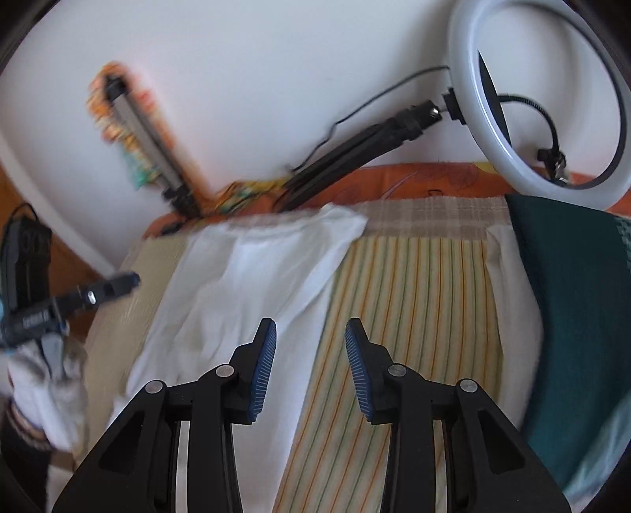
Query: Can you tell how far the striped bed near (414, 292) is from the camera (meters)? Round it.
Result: In this image, the depth of the striped bed near (414, 292) is roughly 0.16 metres.
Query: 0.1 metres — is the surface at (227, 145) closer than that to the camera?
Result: No
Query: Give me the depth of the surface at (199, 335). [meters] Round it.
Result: The range from the camera to the surface at (199, 335) is 0.18 metres.
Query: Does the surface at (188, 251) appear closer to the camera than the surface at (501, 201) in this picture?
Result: No
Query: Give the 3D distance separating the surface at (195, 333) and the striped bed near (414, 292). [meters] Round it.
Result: The distance from the surface at (195, 333) to the striped bed near (414, 292) is 0.18 metres.
